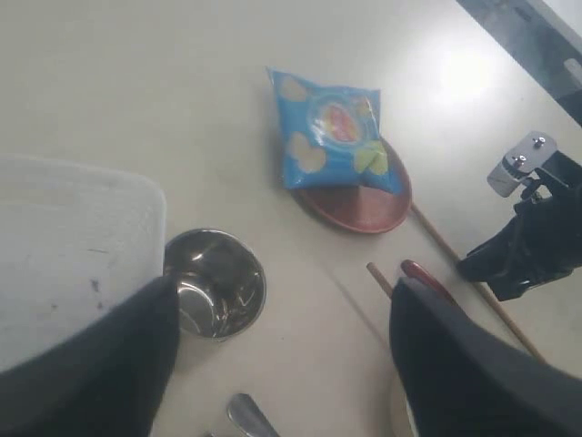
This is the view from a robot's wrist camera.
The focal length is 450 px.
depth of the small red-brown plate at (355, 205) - 18 in.
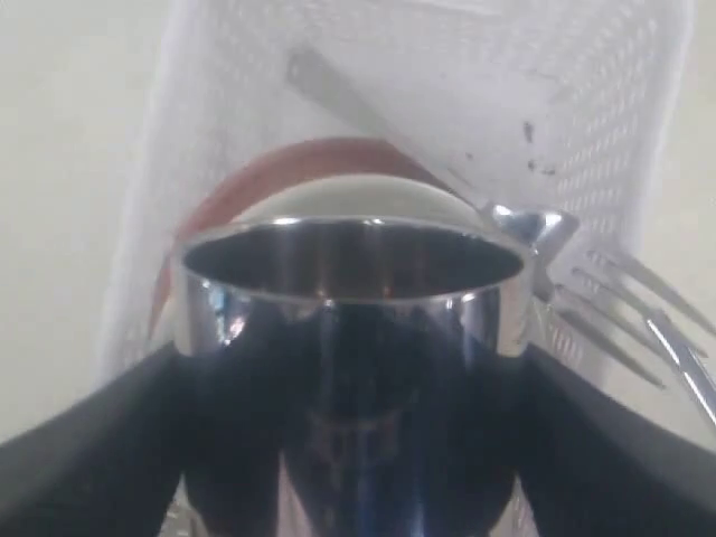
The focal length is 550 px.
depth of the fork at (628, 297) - 9 in.
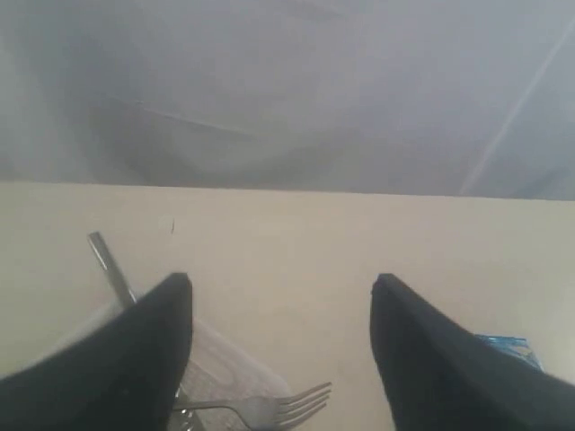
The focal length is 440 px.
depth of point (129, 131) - 33 in.
